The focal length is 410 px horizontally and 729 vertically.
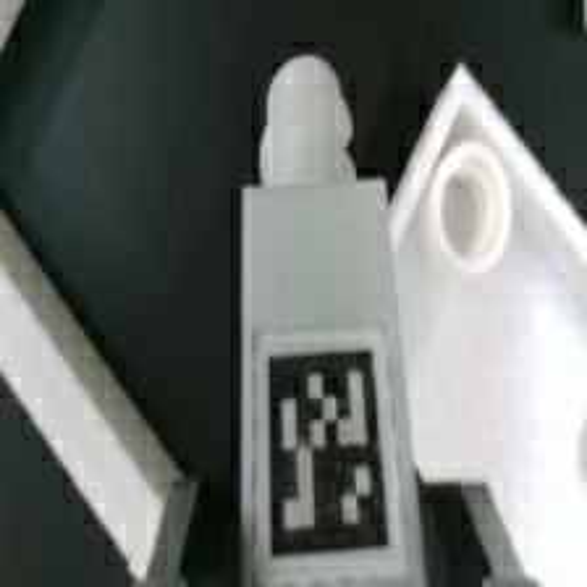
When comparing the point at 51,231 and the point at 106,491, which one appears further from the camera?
the point at 51,231

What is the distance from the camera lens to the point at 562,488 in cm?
20.1

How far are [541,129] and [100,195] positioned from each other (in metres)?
0.221

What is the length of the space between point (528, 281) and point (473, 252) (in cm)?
3.1

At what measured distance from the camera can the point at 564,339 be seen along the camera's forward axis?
0.202m

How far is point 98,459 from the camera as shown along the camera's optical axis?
0.593ft

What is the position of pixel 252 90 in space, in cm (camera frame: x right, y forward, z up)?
(-2.3, 20.9, 5.6)

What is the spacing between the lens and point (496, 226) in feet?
0.615

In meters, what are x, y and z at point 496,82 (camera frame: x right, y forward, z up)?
(0.098, 0.205, 0.057)

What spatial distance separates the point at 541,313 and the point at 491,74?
0.070 metres

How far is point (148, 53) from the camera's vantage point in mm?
211

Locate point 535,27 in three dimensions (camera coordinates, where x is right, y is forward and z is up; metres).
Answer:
(0.118, 0.205, 0.073)

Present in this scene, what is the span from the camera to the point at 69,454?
7.10 inches

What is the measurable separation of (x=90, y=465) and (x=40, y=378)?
3.1cm

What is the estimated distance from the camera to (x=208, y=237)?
0.688 feet

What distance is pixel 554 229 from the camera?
0.189 metres

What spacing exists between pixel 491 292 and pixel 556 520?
2.73 inches

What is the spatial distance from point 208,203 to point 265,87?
0.044 meters

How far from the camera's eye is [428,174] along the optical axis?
18.7 centimetres
